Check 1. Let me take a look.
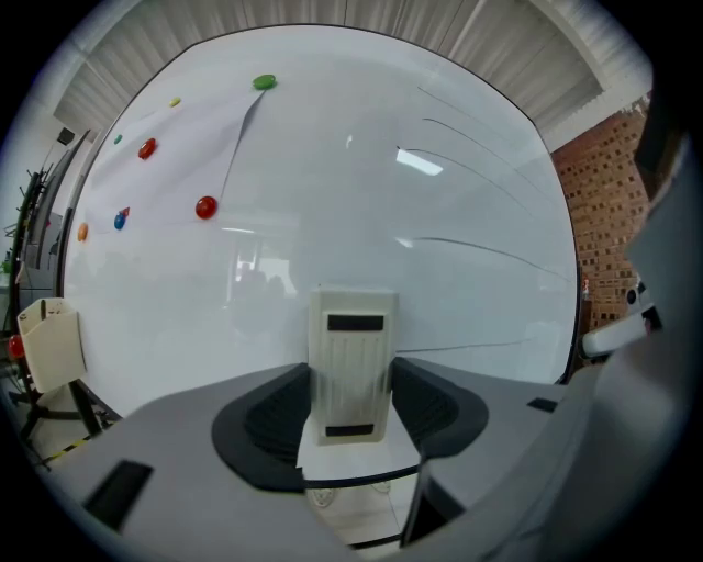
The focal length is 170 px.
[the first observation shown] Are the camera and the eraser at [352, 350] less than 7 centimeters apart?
No.
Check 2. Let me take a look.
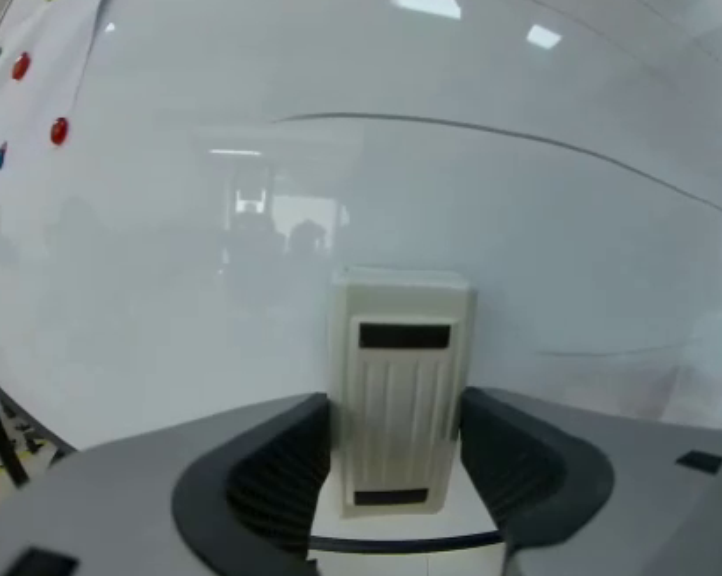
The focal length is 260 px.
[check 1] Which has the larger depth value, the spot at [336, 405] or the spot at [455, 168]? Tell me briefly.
The spot at [455, 168].
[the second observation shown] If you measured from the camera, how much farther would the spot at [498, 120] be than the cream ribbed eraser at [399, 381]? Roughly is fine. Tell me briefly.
Around 3 centimeters deeper.
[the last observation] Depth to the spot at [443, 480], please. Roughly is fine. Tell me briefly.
Depth: 10 centimeters.
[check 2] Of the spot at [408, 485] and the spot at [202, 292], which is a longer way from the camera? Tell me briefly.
The spot at [202, 292], by depth.
